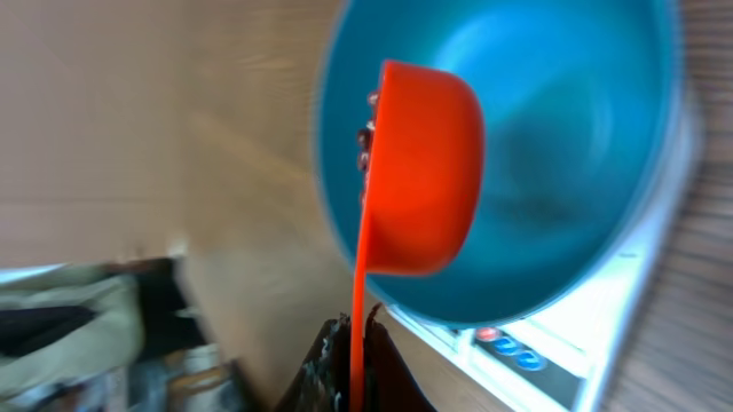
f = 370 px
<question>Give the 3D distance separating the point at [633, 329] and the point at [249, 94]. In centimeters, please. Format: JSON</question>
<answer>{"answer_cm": 52.1}</answer>
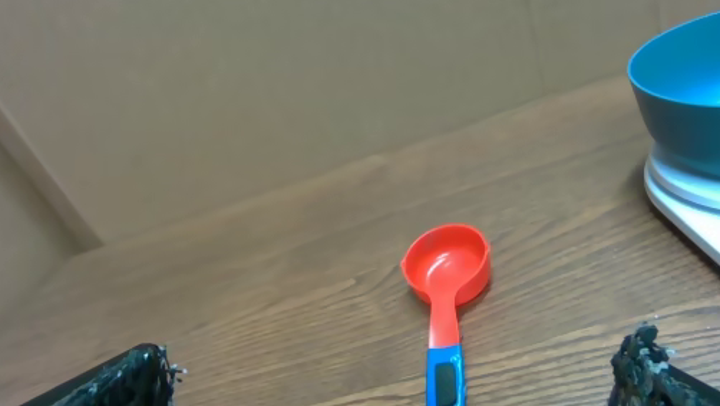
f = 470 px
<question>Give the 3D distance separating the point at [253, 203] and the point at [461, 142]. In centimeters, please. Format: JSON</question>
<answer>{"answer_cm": 28.4}</answer>
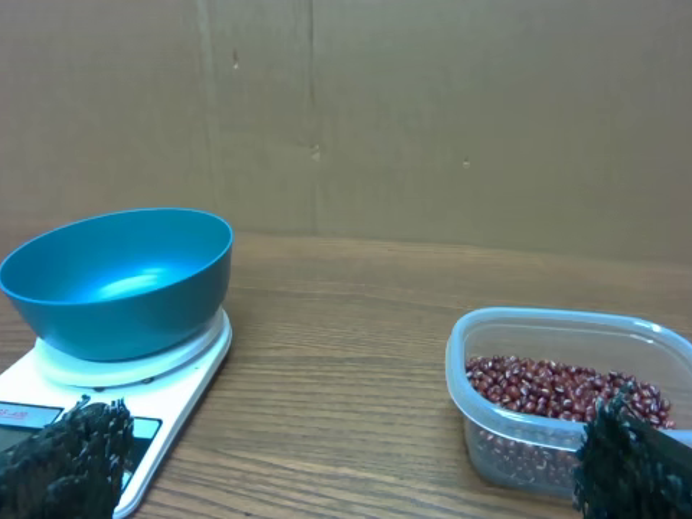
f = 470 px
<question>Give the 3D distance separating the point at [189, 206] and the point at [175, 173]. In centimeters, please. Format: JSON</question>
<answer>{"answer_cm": 4.9}</answer>
